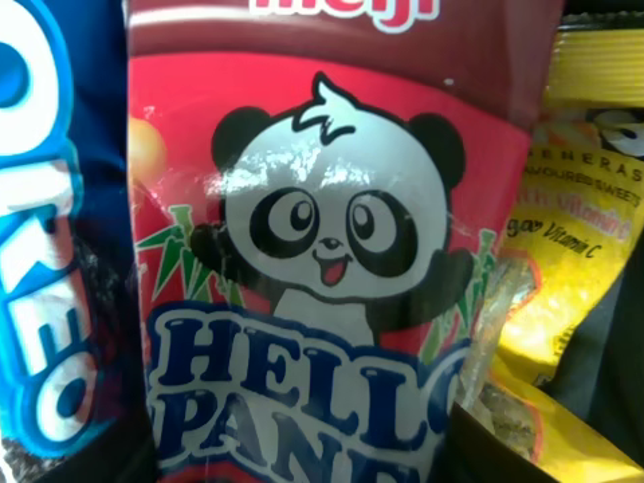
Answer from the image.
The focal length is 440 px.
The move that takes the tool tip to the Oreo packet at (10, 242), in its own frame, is 5.2 centimeters to the left, 3.7 centimeters up and 0.2 centimeters forward.
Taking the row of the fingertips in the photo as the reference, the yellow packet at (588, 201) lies above it.
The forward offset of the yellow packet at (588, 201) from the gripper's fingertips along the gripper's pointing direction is 4.9 centimeters.
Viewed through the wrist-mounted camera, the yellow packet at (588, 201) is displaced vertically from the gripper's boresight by 2.8 centimeters up.
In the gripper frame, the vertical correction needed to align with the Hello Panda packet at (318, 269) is 4.3 centimeters up.
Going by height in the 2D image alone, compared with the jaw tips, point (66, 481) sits lower.
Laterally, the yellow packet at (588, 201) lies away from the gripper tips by 8.9 centimeters to the right.
